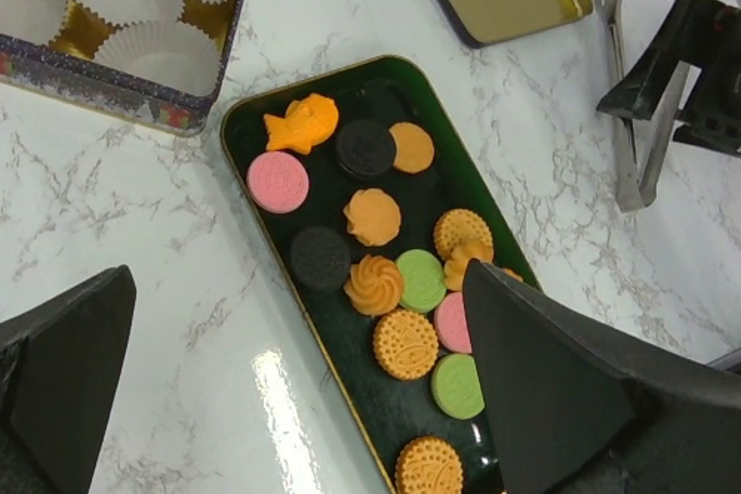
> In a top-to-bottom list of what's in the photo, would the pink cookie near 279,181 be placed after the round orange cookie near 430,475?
no
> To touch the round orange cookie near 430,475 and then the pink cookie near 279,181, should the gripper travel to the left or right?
left
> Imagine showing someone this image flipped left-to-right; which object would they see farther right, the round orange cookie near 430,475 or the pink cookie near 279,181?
the pink cookie
